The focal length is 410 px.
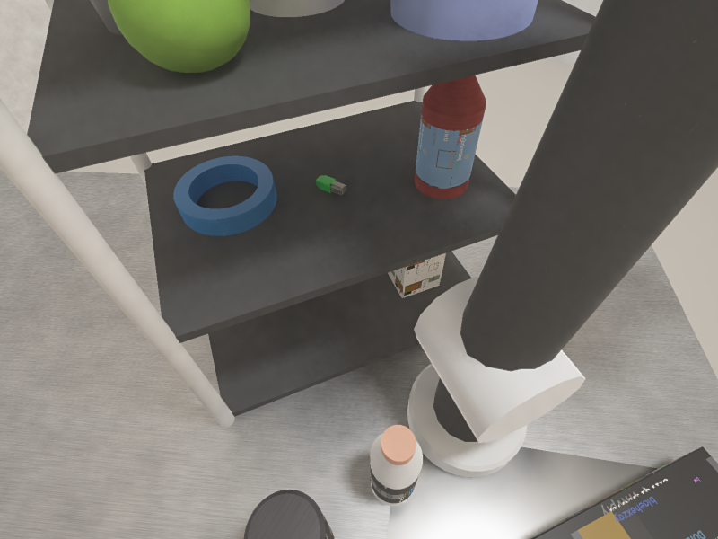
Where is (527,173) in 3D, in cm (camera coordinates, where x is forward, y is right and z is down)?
(24.3, 10.0, -5.7)

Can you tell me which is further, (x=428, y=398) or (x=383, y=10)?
(x=428, y=398)

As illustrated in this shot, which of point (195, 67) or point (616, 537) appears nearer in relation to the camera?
point (195, 67)

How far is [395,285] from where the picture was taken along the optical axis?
61.4cm

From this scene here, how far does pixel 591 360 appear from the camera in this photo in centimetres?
54.6

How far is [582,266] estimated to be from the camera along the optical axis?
22.7 centimetres

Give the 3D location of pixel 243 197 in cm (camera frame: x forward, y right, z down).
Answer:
(47.3, -13.3, -8.3)

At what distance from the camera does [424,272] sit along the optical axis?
22.60 inches

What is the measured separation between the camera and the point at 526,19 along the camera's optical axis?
0.960 feet

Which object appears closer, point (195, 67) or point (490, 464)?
point (195, 67)

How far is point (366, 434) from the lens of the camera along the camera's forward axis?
1.618 ft

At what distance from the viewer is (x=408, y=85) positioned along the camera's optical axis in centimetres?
26.6

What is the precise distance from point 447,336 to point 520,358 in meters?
0.069

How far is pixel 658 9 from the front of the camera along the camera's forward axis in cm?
15.0

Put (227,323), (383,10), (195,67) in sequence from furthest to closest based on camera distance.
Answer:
(227,323), (383,10), (195,67)

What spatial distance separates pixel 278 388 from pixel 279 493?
0.596 ft

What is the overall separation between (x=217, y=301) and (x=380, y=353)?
247mm

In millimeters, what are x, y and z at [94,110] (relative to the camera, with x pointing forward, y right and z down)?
(241, -156, -93)

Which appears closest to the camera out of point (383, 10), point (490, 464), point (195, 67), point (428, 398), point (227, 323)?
point (195, 67)

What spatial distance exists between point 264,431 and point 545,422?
0.341 meters

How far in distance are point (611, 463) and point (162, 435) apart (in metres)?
0.528

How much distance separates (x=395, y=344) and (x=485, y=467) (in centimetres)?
18.4

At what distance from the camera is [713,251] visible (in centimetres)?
160.8
